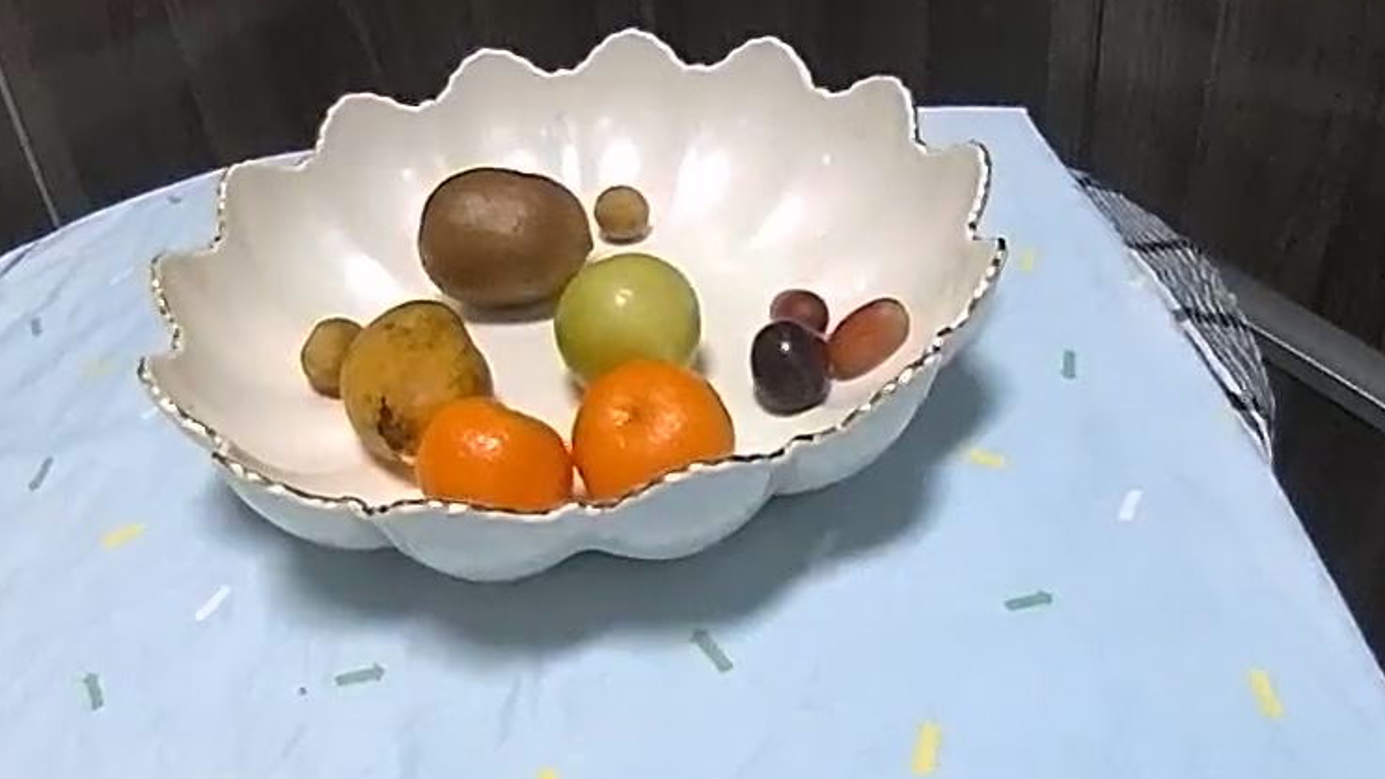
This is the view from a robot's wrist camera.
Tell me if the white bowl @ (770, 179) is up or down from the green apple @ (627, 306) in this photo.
Up.

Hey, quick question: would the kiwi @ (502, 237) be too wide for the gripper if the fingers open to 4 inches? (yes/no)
No.

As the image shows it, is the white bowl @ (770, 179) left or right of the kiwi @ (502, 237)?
Right.

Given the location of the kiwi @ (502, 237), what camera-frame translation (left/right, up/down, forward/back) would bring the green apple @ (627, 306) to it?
Left: 1.8 inches, up: 1.3 inches and forward: 1.7 inches.

